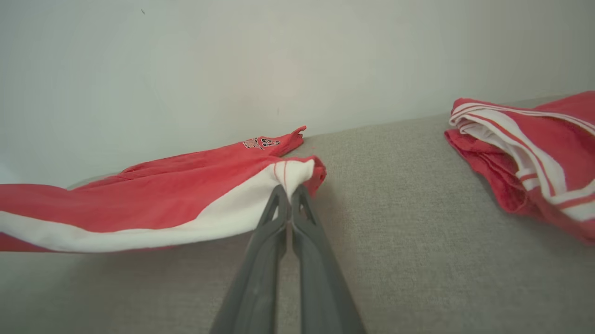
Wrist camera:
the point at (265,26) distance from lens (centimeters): 38.2
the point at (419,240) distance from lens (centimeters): 16.4
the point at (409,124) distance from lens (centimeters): 30.1
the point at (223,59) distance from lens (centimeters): 42.8
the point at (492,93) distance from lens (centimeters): 38.7
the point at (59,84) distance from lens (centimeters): 52.1
